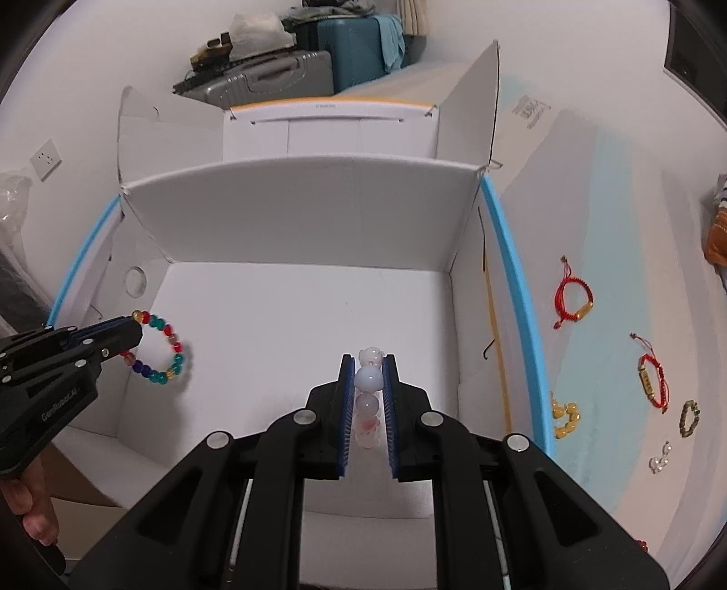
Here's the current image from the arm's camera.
How much farther point column 532, row 215 is than point column 351, row 396 from the camera: 24.9 centimetres.
In this photo, of point column 551, row 151 and point column 317, row 163, the one closer to the camera is point column 317, row 163.
Between point column 532, row 215 and point column 551, row 151, the distance is 33.8 centimetres.
Looking through the camera, point column 503, row 171 is about 41.1 centimetres away.
The camera sees point column 394, row 528 at a depth of 15.1 centimetres.
From the lens, point column 411, row 423 is about 7.6 centimetres away.
The 3D distance between point column 503, row 171 and point column 411, row 423 comes to 47.2 centimetres.
